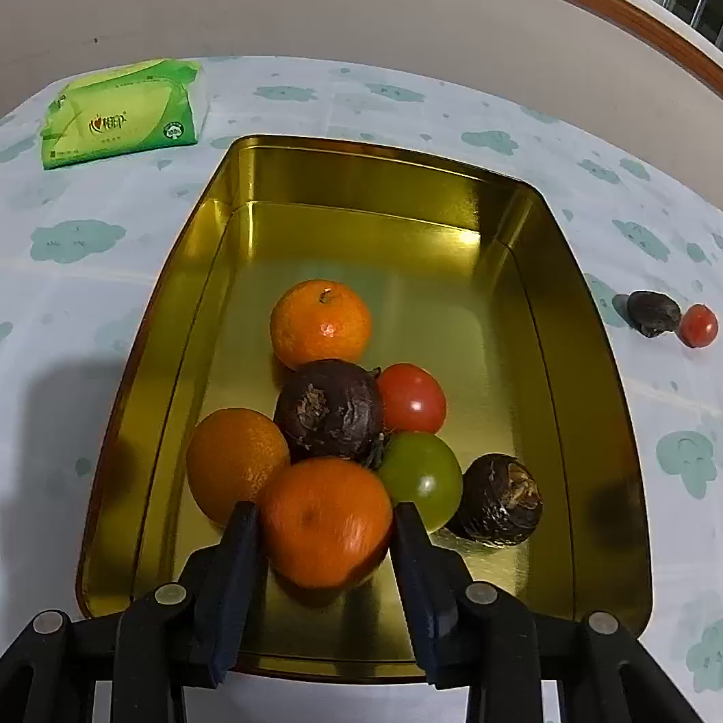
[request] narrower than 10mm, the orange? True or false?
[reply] False
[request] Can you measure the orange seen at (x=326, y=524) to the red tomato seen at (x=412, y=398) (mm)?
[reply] 65mm or so.
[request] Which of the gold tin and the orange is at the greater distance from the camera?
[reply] The gold tin lies farther out.
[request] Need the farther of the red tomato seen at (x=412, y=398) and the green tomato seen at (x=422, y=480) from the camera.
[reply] Probably the red tomato.
